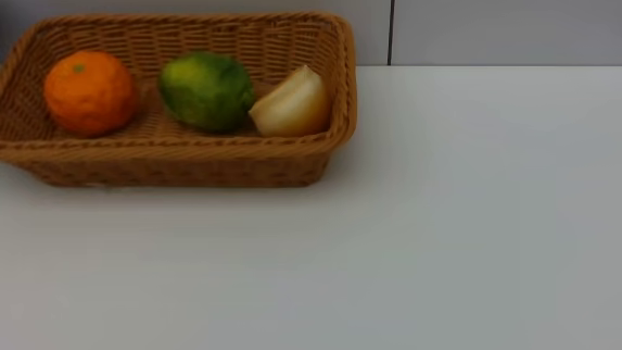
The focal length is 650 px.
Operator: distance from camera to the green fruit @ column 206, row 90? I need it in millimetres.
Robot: Around 535 mm.
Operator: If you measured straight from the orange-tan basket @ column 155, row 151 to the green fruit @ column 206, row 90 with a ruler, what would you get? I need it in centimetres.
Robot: About 8.3 cm.
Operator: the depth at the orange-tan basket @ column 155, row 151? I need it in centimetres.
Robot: Somewhere near 48.0 cm.
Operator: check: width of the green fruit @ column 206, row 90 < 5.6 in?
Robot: Yes
